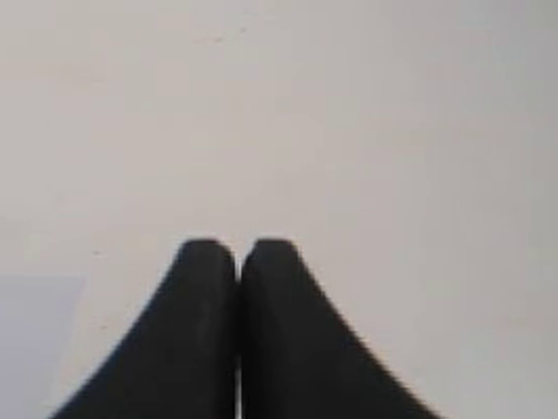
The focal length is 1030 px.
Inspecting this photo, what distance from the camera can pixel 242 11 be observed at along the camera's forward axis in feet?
1.703

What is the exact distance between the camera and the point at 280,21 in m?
0.511

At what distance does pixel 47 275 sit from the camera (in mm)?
377

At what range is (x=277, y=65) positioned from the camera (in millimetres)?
480

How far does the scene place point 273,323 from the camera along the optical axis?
0.318 ft

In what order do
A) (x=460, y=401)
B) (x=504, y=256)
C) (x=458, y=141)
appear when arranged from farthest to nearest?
(x=458, y=141), (x=504, y=256), (x=460, y=401)

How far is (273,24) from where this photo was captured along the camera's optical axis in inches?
20.06

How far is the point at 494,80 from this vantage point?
18.40 inches

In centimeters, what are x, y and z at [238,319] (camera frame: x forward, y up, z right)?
(10.2, -1.1, -0.4)

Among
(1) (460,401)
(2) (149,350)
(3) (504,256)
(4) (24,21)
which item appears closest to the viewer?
(2) (149,350)

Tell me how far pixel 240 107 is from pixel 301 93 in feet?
0.095

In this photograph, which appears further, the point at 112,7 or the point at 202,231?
the point at 112,7

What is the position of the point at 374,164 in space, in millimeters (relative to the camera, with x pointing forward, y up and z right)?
(423, 18, 39)

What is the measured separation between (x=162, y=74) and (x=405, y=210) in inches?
5.61

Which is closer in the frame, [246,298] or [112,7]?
[246,298]

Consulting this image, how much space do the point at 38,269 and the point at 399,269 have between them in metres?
0.131

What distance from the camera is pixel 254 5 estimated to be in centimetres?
52.4

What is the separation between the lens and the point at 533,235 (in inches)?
15.35

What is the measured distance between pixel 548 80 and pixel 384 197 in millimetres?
112

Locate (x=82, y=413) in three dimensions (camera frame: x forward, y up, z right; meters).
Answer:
(0.081, -0.015, -0.015)

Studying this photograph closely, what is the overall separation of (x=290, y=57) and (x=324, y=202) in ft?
0.348

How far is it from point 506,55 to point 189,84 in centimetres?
14.8

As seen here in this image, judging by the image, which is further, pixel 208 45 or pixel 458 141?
pixel 208 45
